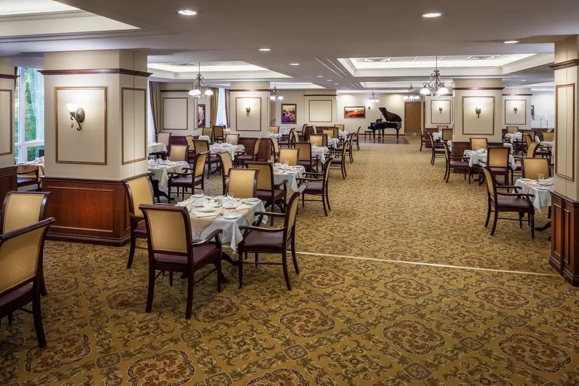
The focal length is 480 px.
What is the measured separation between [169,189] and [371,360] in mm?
6001

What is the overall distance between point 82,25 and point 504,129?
19.3 meters

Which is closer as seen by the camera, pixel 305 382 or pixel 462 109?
pixel 305 382

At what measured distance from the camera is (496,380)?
10.1 ft

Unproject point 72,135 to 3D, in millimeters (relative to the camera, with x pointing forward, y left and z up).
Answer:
(6336, 2885, 761)

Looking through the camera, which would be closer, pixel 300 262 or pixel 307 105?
pixel 300 262

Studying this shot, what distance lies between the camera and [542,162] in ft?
25.3

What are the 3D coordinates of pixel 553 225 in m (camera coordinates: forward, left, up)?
(5.43, -3.01, -0.38)

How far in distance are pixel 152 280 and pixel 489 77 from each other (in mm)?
11269

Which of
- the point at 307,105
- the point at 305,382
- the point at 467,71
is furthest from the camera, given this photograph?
the point at 307,105

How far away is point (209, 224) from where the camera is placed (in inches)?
185

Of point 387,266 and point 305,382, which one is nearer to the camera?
point 305,382

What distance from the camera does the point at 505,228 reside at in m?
7.08

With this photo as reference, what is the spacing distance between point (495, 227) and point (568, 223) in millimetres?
1738

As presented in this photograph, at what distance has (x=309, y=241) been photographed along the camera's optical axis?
21.0 feet

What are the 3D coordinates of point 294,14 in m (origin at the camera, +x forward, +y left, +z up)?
(4.34, -0.05, 1.63)

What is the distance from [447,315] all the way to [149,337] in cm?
248

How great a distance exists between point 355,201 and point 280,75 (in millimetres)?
6387

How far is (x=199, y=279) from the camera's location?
14.5ft

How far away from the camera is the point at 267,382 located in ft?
10.1

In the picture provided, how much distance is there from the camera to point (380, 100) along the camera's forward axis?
2872 centimetres

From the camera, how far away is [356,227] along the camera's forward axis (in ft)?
23.3

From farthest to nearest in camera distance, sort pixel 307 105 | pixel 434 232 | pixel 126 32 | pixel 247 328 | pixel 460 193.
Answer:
pixel 307 105
pixel 460 193
pixel 434 232
pixel 126 32
pixel 247 328
